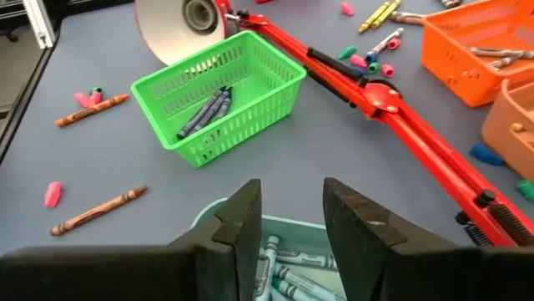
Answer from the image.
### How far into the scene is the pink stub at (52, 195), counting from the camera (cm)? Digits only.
27.0

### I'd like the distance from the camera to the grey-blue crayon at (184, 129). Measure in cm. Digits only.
30.2

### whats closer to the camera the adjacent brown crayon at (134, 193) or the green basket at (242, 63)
adjacent brown crayon

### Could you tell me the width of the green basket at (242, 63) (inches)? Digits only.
6.0

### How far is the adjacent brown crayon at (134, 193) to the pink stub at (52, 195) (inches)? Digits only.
3.4

